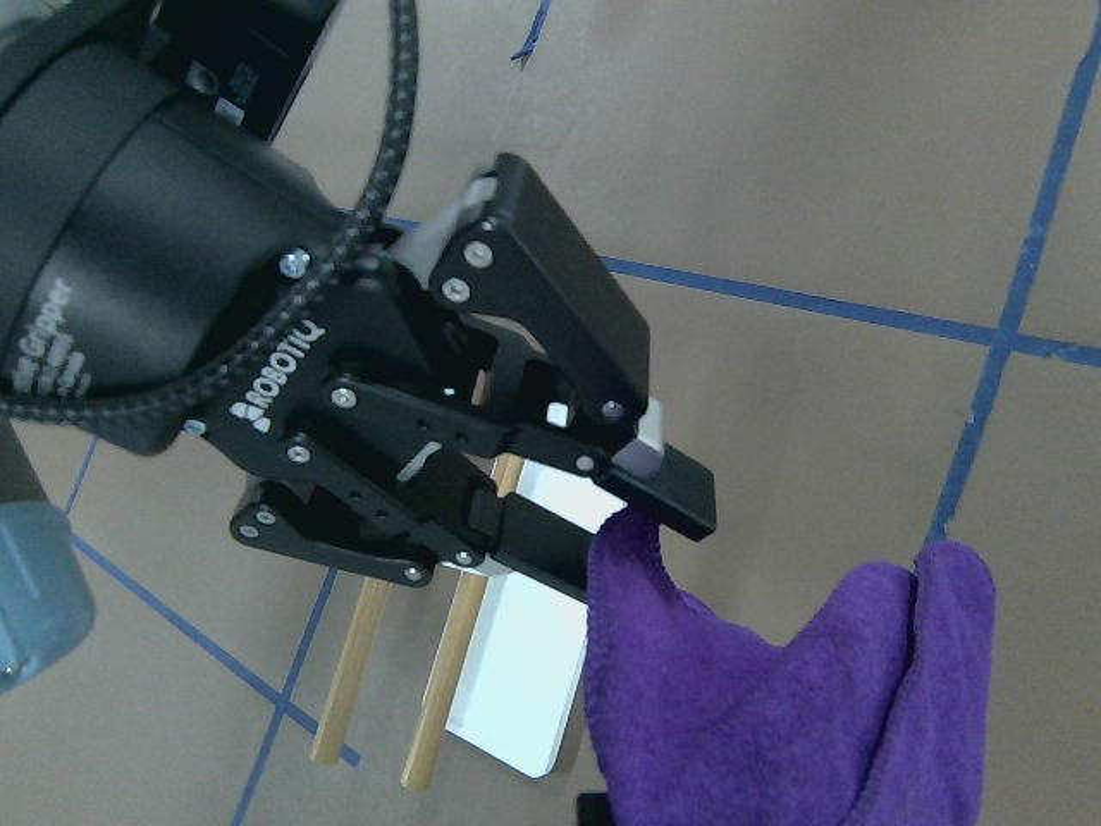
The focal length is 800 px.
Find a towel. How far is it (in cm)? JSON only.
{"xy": [850, 723], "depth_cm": 16.7}
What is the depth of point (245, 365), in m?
0.172
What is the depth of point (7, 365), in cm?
16.0
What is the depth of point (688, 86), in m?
0.566
